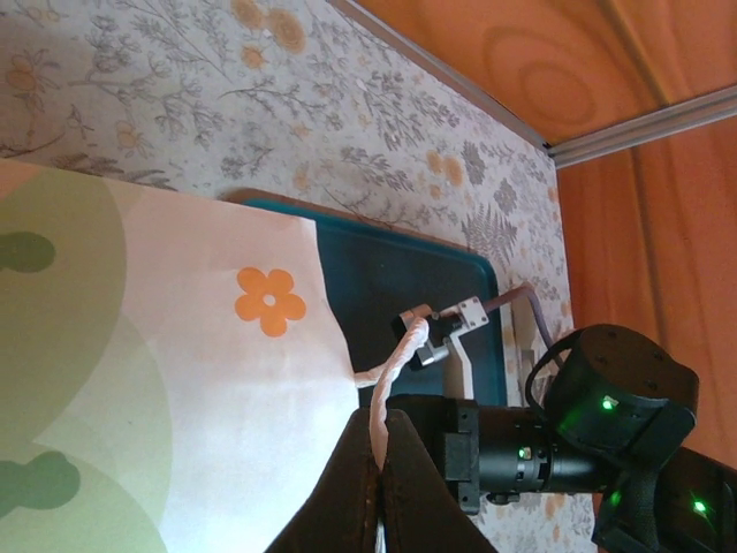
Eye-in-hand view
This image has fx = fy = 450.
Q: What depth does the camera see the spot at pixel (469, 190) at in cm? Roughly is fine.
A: 59
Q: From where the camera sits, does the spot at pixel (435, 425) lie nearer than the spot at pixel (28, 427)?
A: No
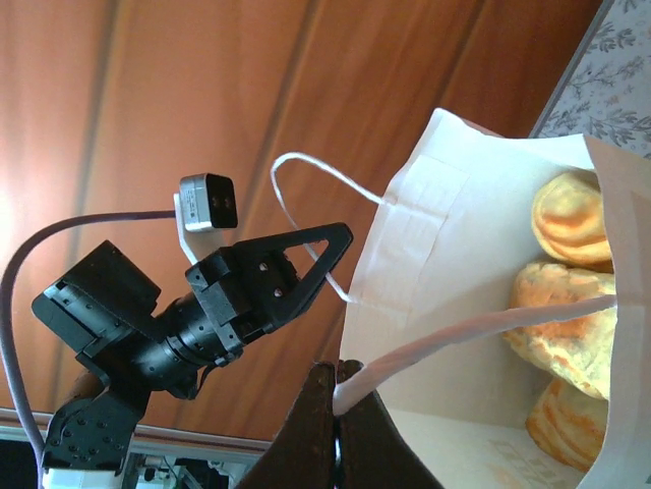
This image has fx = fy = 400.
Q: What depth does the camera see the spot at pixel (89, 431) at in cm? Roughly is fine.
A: 29
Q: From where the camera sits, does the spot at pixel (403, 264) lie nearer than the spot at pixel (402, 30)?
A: Yes
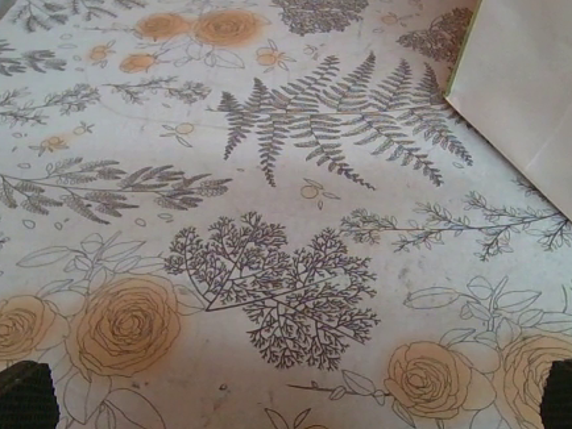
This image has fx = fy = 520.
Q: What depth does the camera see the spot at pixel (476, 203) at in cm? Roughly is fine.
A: 21
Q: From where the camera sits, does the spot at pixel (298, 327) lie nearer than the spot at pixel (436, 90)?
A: Yes
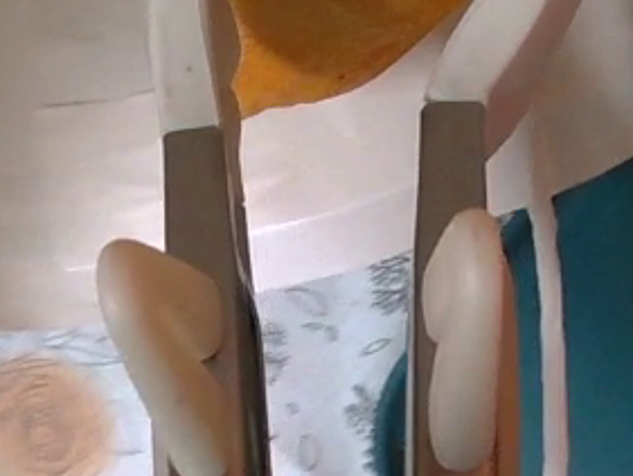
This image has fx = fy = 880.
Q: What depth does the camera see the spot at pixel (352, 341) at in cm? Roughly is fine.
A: 22
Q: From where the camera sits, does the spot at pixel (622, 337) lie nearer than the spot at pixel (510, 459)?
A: No
